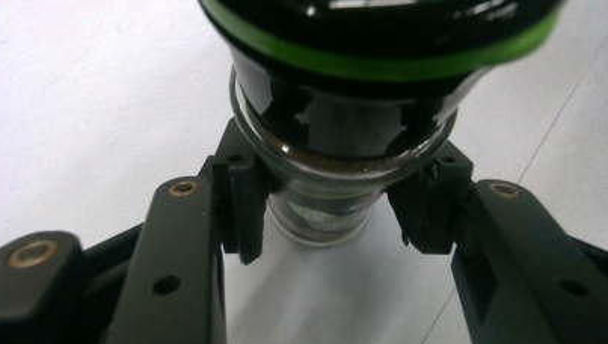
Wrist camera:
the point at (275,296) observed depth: 11.9 centimetres.
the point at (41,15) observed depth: 16.7 centimetres.
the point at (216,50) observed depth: 16.0 centimetres.
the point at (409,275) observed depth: 12.3 centimetres.
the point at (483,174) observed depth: 13.8 centimetres.
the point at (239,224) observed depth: 7.6 centimetres.
